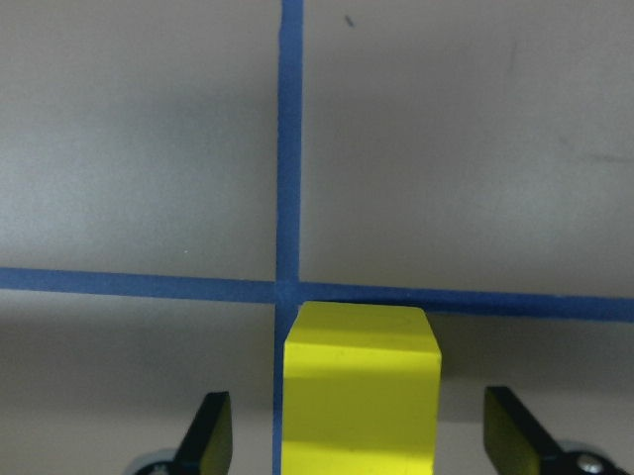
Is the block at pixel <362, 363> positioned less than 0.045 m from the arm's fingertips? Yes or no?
Yes.

